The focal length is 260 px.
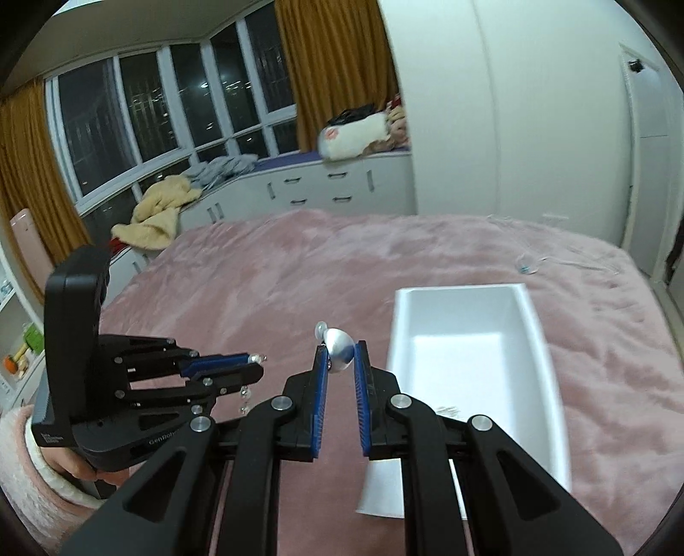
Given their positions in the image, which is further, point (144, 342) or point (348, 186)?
point (348, 186)

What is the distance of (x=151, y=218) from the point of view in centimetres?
130.8

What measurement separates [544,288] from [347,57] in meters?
2.06

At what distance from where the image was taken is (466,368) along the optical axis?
341mm

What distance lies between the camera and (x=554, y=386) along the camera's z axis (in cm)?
18.5

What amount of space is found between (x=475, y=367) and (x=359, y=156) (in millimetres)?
1435

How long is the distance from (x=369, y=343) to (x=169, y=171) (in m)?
2.46

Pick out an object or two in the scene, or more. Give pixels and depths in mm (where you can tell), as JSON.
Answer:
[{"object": "white box", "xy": [552, 385], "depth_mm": 187}, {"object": "small earring", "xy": [447, 411]}, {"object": "white wardrobe", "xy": [513, 107], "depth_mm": 731}, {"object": "silver teardrop earring", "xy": [338, 342], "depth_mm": 126}]

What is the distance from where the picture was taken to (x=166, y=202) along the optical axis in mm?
1390

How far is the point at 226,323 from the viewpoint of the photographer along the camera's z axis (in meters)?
0.47

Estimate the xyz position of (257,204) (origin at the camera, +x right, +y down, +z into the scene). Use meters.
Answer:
(-0.688, -0.642, 1.981)

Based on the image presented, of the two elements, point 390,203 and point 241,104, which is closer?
point 390,203

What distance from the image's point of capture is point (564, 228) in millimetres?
944

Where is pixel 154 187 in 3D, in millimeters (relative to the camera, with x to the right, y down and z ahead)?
(-1298, -669, 1389)

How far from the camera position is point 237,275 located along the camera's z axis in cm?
55.9

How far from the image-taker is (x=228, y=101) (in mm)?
2120

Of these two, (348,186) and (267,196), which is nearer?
(348,186)

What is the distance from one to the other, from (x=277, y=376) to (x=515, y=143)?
3.989 feet
